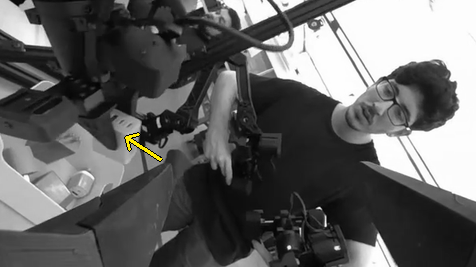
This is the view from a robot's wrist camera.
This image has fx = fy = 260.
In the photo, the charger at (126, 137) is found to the left of the gripper.
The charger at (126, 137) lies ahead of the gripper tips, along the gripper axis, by 16.1 centimetres.
